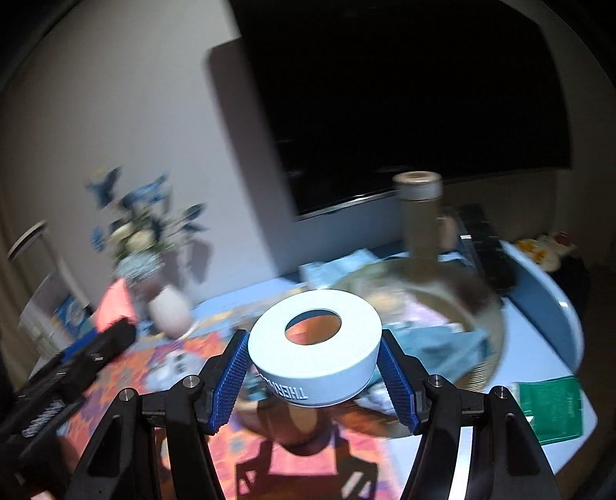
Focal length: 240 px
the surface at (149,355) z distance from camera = 44 cm
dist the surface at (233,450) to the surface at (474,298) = 41 cm
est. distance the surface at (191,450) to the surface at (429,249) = 41 cm
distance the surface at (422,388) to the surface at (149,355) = 58 cm
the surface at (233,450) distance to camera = 24 cm
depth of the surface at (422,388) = 7 cm
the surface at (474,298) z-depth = 30 cm
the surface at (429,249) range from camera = 37 cm
